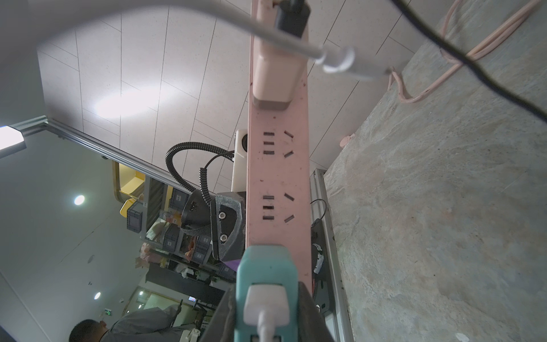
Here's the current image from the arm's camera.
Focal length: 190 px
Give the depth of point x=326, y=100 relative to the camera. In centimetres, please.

Depth: 52.4 centimetres.

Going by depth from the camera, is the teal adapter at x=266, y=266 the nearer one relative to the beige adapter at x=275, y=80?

yep

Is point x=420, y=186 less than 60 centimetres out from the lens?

yep

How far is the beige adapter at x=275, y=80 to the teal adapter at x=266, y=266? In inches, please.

My estimate is 3.3 inches.

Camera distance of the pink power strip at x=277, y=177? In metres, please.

I'd say 0.109 metres.

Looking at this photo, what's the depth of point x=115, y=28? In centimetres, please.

Maybe 51.8 centimetres.

